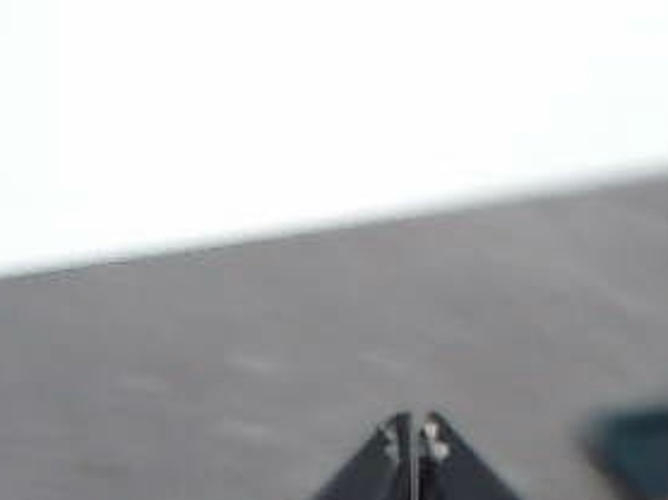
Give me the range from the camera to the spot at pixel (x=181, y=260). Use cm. 82.4 centimeters
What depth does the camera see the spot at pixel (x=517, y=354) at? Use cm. 66.8 centimeters
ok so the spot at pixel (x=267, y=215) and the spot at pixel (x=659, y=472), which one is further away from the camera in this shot The spot at pixel (x=267, y=215)
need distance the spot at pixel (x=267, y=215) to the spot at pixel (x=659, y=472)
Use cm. 40.2 centimeters
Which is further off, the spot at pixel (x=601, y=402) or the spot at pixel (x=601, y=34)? The spot at pixel (x=601, y=34)
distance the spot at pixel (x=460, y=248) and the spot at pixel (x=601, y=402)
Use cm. 22.4 centimeters
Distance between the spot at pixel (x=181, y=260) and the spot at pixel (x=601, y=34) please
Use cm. 37.6 centimeters
